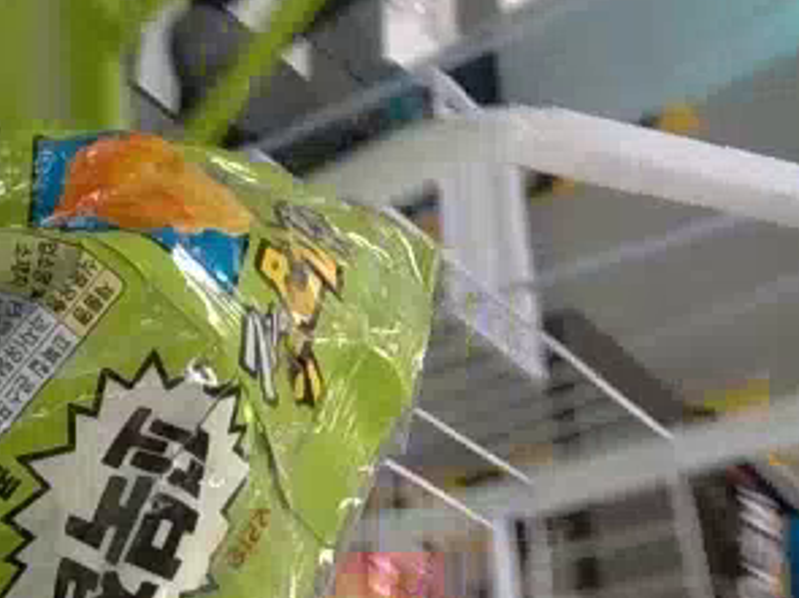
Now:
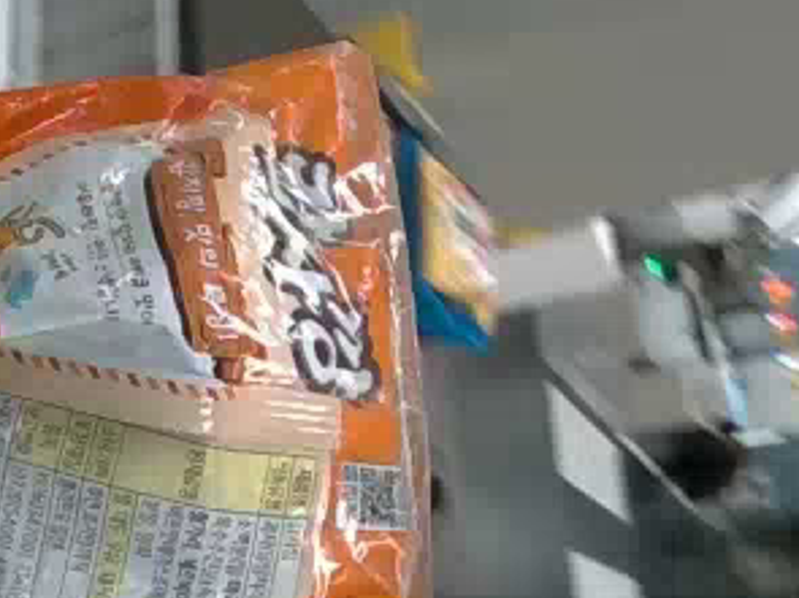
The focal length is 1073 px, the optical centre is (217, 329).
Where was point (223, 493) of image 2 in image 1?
out of view
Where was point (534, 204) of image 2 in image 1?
out of view
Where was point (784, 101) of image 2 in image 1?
out of view
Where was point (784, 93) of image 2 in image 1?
out of view
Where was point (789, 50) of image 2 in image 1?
out of view
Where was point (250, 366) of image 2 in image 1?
out of view
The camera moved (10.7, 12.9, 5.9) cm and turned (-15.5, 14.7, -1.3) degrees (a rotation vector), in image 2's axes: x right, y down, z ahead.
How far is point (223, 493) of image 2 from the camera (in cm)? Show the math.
In image 1: out of view, so can't triangulate
Estimated depth: about 19.2 cm
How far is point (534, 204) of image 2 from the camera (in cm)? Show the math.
In image 1: out of view, so can't triangulate
Estimated depth: about 206.6 cm
